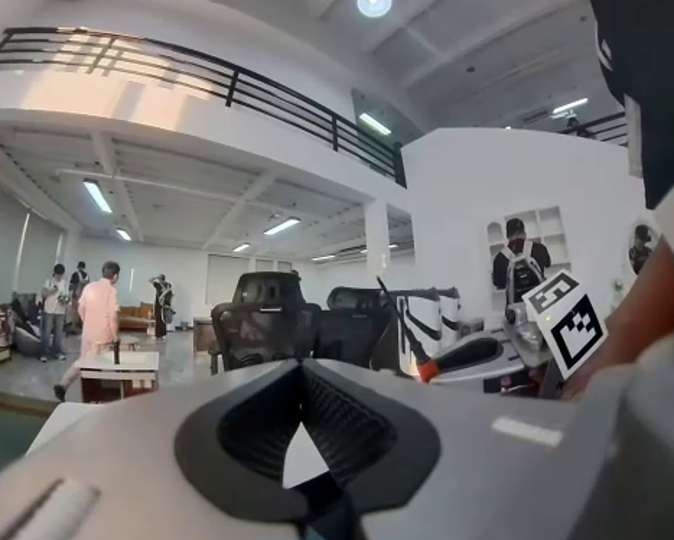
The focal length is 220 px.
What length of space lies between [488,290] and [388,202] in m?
1.86

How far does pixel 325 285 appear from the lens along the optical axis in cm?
542.4

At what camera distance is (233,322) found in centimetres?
89.9

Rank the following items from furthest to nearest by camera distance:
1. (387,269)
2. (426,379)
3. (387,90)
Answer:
(387,90)
(387,269)
(426,379)

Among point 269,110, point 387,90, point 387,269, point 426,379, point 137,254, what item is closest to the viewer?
point 426,379

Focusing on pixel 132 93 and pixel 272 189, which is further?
pixel 272 189

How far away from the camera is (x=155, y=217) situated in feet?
11.54

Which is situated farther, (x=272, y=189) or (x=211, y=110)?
(x=272, y=189)

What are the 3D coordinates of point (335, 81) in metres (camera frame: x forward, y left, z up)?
(3.155, -0.084, 3.382)

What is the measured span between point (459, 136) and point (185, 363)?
5.94 meters

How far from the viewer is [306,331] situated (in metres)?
1.05

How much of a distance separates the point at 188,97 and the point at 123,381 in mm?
2597

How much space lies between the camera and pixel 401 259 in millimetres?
5519

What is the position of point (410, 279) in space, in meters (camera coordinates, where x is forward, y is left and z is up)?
(5.287, -1.796, -0.237)

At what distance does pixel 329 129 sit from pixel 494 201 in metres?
2.50

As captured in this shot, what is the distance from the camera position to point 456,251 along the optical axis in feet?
9.90

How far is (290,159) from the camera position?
2.11 m

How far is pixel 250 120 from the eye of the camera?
1789 mm

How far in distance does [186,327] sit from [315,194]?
4802mm

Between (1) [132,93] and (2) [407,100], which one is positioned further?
(2) [407,100]

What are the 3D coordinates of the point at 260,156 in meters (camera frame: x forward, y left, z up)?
(1.903, 0.738, 1.130)

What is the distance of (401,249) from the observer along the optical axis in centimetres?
553.2

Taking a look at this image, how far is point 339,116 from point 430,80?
3.10m
